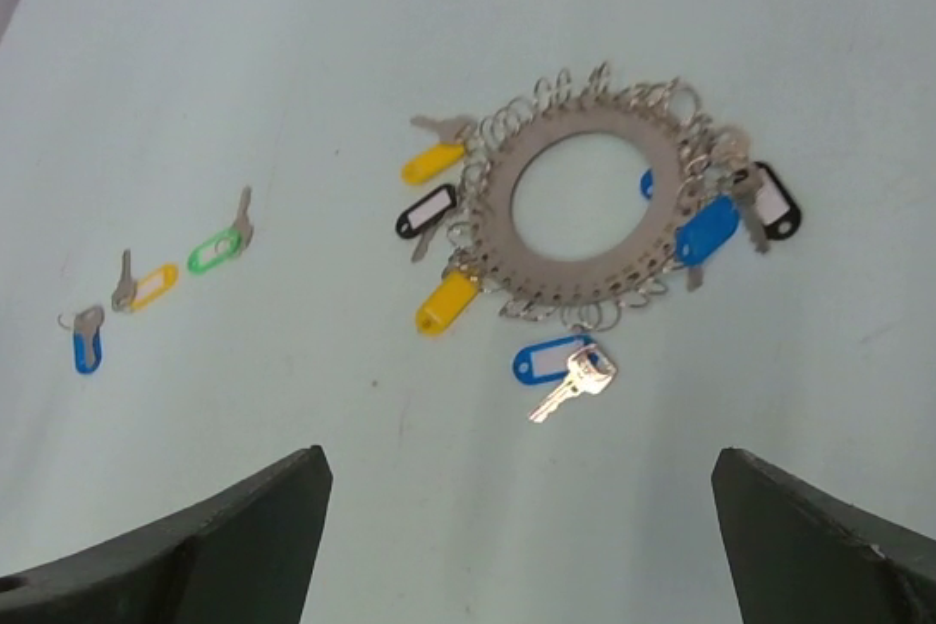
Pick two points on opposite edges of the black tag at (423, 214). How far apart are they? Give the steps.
True span ≈ 4.6 cm
Edge pixels: (397, 234), (455, 191)
Span in the image = sqrt((455 - 397)^2 + (234 - 191)^2) = 72 px
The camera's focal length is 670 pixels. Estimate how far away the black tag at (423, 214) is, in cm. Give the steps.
Depth = focal length * true span / span in the image = 670 * 4.6 / 72 = 42.8 cm
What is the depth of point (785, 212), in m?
0.343
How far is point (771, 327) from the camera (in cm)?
33.0
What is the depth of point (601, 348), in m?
0.360
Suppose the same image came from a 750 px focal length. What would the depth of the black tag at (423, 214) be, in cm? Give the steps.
Depth = focal length * true span / span in the image = 750 * 4.6 / 72 = 47.9 cm
